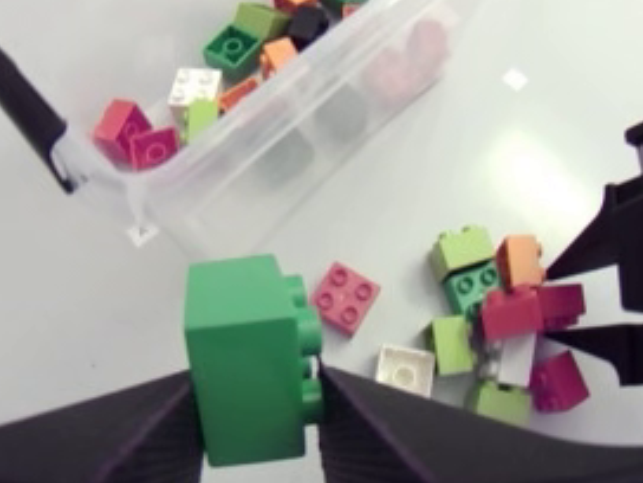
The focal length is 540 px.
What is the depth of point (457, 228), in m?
0.329
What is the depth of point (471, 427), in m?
0.063
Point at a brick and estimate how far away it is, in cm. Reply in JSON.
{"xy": [249, 353], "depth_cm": 9.6}
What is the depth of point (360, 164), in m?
0.350
